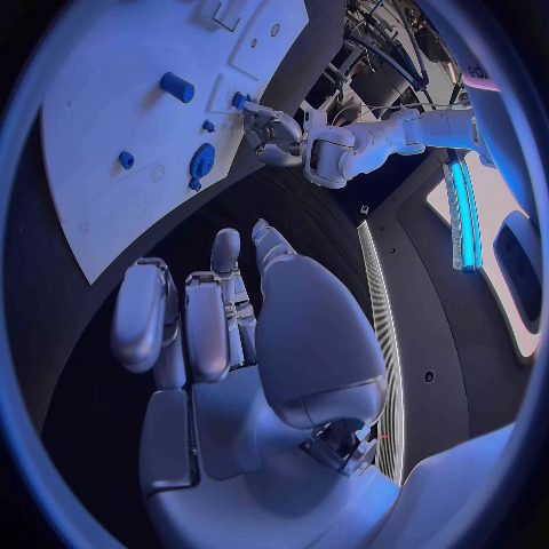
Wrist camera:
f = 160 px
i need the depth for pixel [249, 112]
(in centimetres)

Its depth is about 22.9 cm.

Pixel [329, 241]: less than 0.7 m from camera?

no

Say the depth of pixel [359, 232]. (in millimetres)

I'd say 2493 mm.

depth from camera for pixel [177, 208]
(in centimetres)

Around 28.5 cm.

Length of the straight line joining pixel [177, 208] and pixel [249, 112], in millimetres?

Best guess: 215 mm.

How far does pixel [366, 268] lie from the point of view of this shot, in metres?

Looks like 1.950 m.

